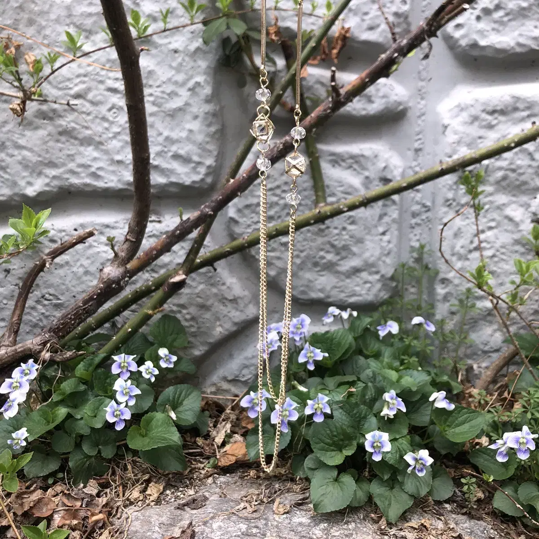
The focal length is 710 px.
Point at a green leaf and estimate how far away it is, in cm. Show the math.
Location: (459, 422)
Edges: (434, 420), (484, 425)
Size in pixels = √((484 - 434)² + (425 - 420)²) = 50 px
Actual size ≈ 4.0 cm
Distance = focal length · actual size / size in pixels = 710 · 4.0 / 50 = 56.8 cm
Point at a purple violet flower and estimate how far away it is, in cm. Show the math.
Location: (285, 414)
Edges: (280, 430), (292, 400)
Size in pixels = √((292 - 280)² + (430 - 400)²) = 32 px
Actual size ≈ 2.6 cm
Distance = focal length · actual size / size in pixels = 710 · 2.6 / 32 = 57.7 cm
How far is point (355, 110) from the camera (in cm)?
66.5
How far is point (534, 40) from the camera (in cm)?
63.6
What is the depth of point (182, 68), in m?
0.638
